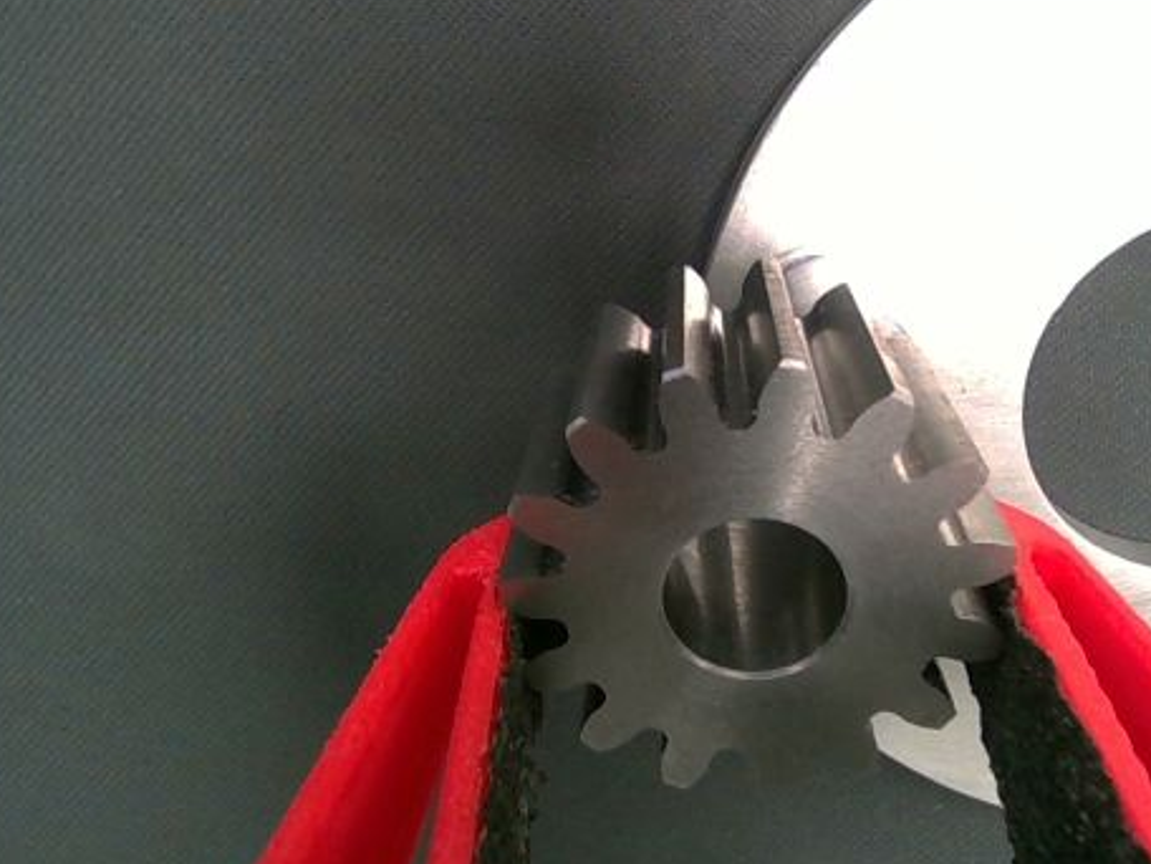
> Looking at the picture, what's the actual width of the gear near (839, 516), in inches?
1.4 inches
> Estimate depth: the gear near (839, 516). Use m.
0.075 metres
